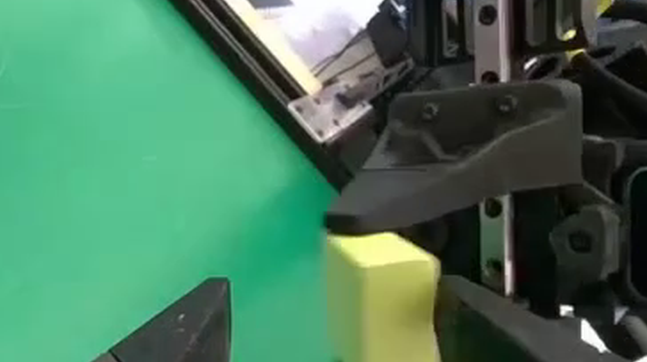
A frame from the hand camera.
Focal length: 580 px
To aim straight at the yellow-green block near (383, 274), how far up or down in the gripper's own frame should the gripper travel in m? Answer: 0.004 metres up
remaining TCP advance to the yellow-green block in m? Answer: 0.008 metres
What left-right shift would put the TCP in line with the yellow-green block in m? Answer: 0.012 metres to the right
